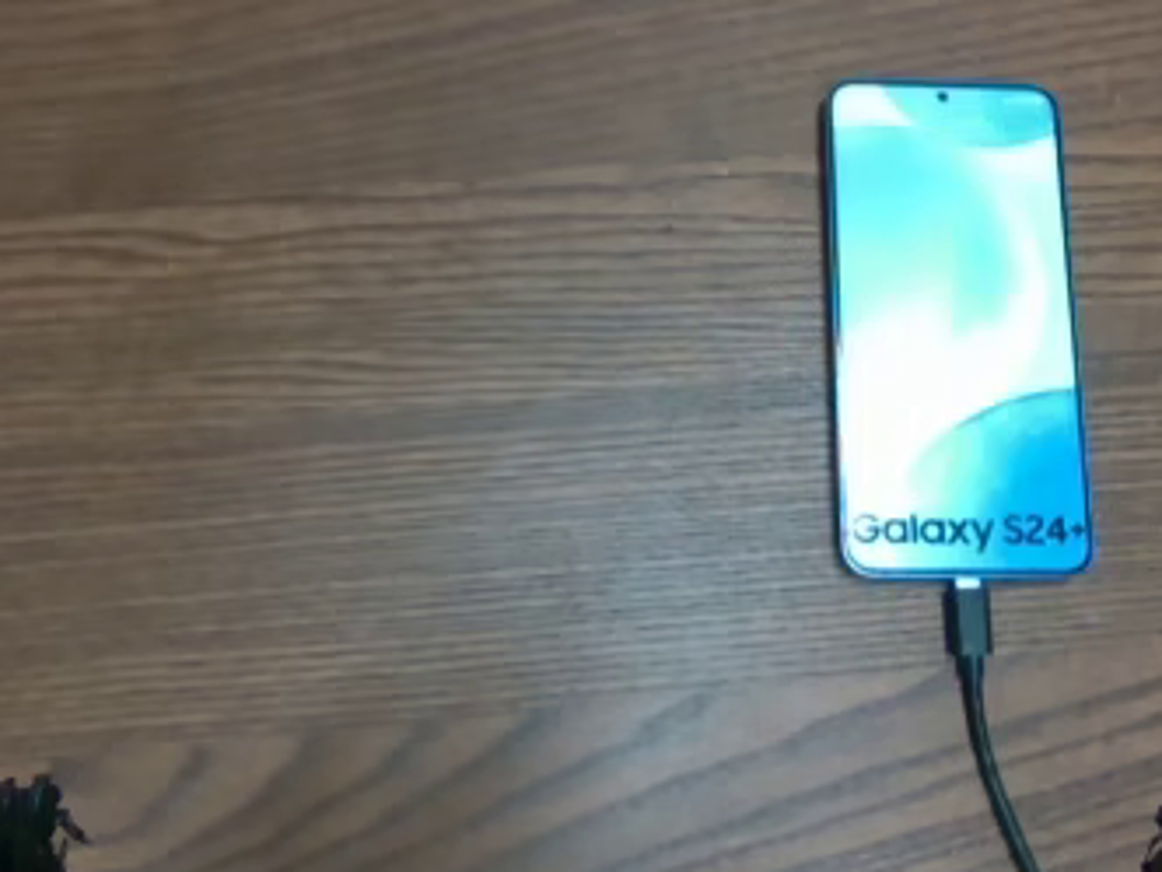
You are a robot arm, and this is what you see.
Roughly how long would you say the phone at (960, 460) is? Roughly is fine.
About 16cm, I think.

Does the phone at (960, 460) measure wider than 20cm across? Answer yes or no.
no

